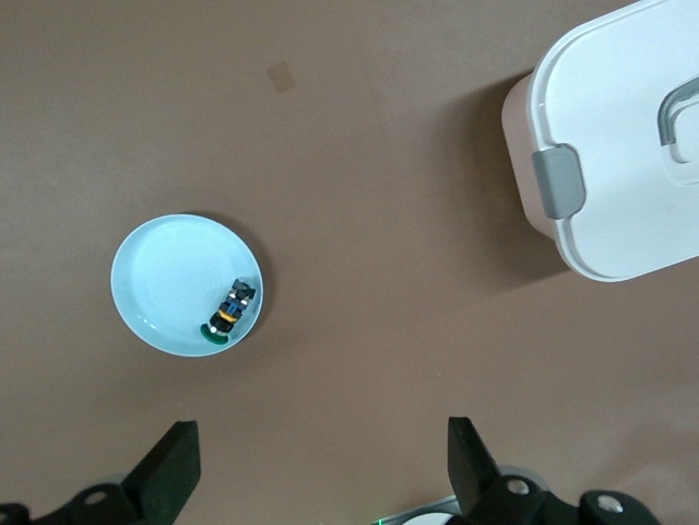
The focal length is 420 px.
Tell me how much farther the gripper must advance to line up with the light blue plate seen at (178, 263). Measure in millimeters. Just the number.
370
Give the lateral move that would center the gripper on the light blue plate seen at (178, 263). Measure in millimeters. Just the number. Use signs: + is right.
-210
In the wrist camera's image, what's the vertical gap between the light blue plate seen at (178, 263) and the gripper's pointing direction (millimeters)? Just the number. Use signs: + is up.
35
